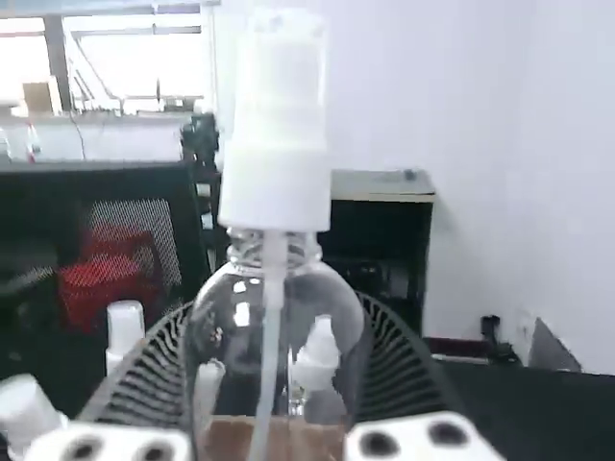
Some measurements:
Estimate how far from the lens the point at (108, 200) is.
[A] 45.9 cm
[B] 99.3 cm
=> A
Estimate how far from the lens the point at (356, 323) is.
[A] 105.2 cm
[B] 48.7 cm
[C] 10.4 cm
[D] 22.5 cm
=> C
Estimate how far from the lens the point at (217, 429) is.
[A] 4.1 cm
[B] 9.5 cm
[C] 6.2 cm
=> B
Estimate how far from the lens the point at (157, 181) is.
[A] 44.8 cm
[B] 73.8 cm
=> A
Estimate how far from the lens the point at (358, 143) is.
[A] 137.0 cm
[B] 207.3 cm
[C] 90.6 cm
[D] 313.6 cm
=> B
